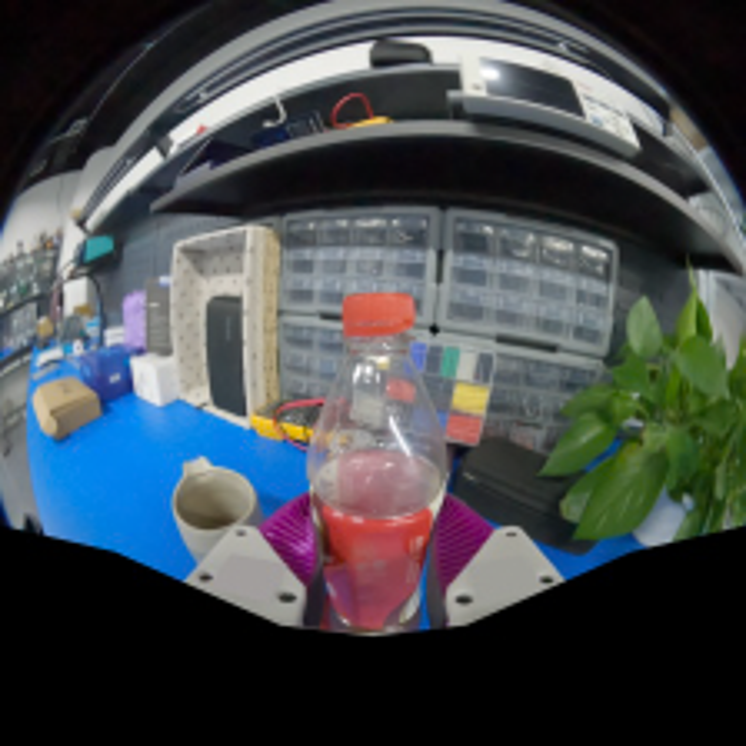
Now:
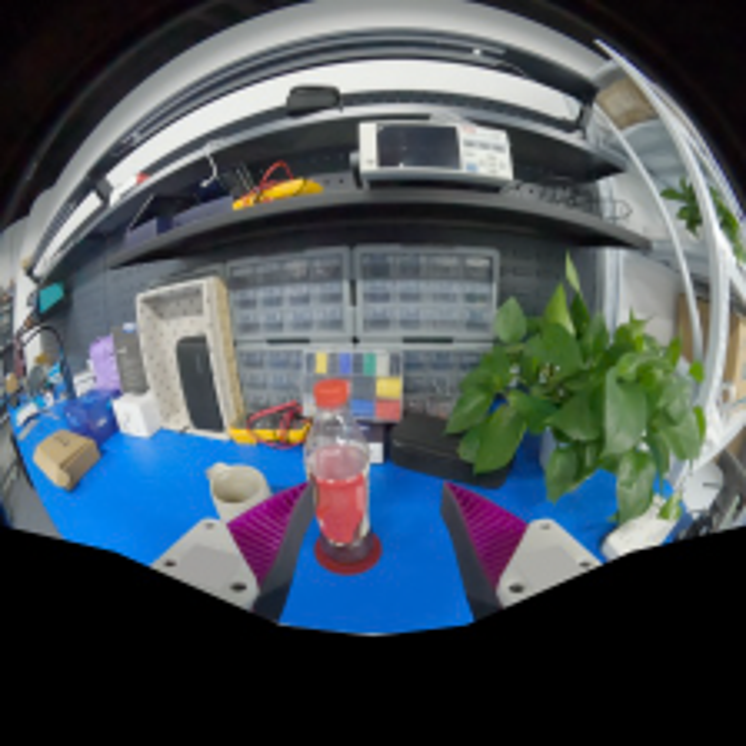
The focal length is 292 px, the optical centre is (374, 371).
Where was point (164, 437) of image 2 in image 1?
[179, 410]
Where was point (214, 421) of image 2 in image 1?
[237, 402]
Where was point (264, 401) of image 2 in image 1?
[305, 390]
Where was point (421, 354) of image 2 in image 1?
[515, 361]
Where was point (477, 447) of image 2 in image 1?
[587, 502]
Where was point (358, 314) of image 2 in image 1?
[442, 295]
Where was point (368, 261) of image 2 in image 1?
[462, 228]
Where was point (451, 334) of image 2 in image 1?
[556, 340]
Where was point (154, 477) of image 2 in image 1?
[148, 453]
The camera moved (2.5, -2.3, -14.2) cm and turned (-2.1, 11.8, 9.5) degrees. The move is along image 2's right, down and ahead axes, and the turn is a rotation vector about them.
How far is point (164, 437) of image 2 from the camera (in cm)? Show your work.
Match in image 1: (179, 410)
Lens distortion: too large to triangulate
Estimated depth ≈ 56.2 cm
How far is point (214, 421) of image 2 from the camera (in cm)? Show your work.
Match in image 1: (237, 402)
Lens distortion: too large to triangulate
Estimated depth ≈ 56.6 cm
